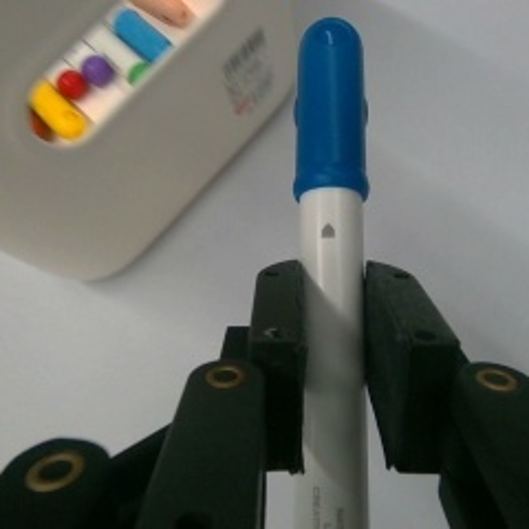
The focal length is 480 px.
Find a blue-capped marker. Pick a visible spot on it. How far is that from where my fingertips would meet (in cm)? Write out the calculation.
Where the fingertips would meet: at (321, 292), depth ≈ 11.2 cm
Blue-capped marker: at (331, 115), depth ≈ 10.8 cm
Ahead = object depth - fingertip depth = 10.8 - 11.2 = -0.4 cm
Right of the fingertips ≈ 0.2 cm
Down from the fingertips ≈ -4.0 cm
Total distance = √(ahead² + right² + down²) = √((-0.4)² + 0.2² + (-4.0)²) = 4.0 cm
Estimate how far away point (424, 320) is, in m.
0.080
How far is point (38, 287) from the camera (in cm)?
24.1
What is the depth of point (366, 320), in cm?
9.6
